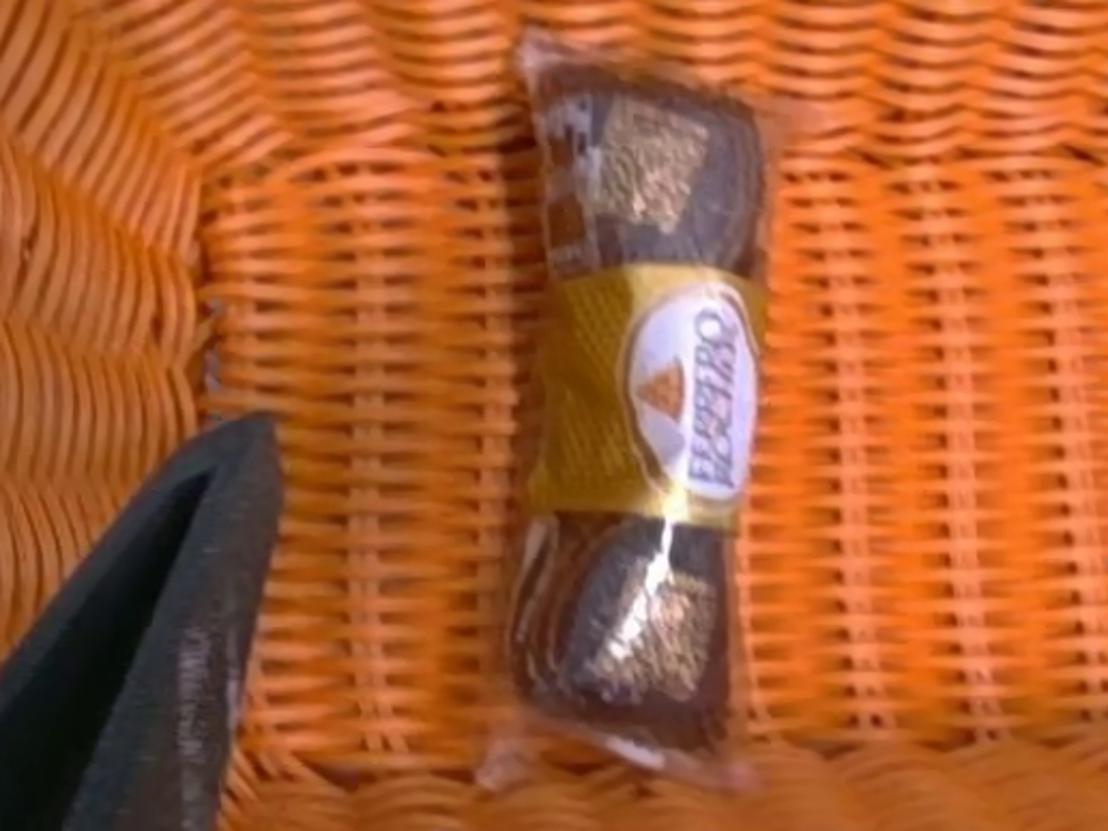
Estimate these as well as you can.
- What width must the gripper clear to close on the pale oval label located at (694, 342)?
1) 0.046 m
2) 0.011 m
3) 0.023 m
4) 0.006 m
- 3
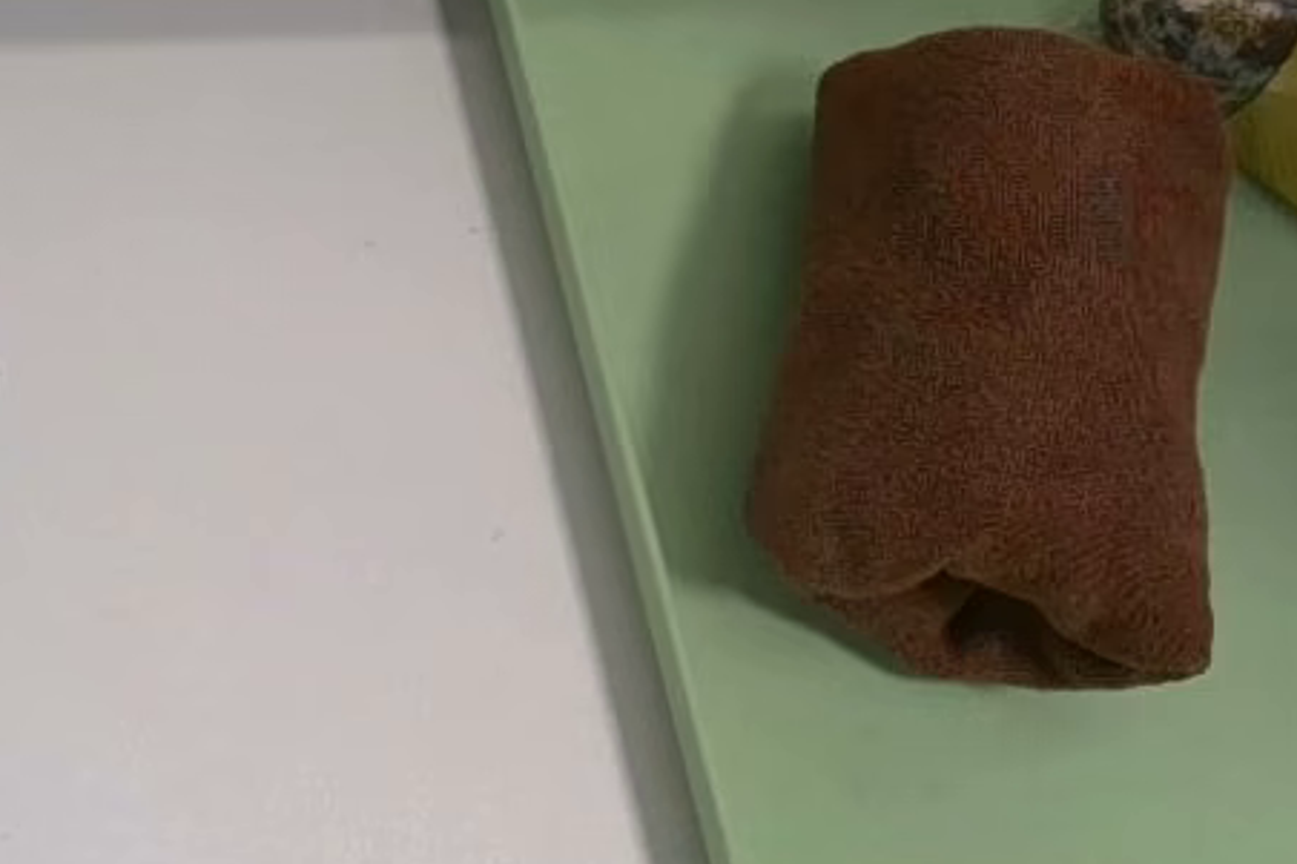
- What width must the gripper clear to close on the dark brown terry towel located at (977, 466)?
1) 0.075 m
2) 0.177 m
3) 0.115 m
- 1
